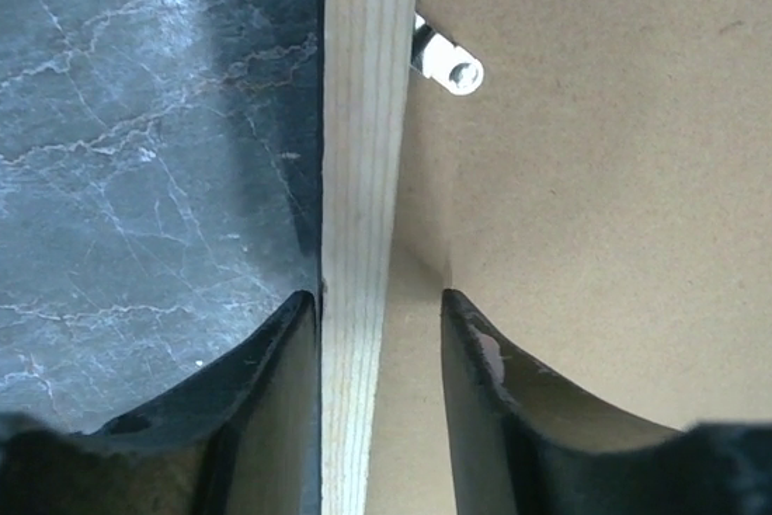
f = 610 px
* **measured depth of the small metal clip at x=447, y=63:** 11.8 centimetres
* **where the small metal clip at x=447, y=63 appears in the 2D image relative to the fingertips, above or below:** above
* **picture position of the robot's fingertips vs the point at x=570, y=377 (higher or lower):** higher
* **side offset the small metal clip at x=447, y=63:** right 1.4 centimetres
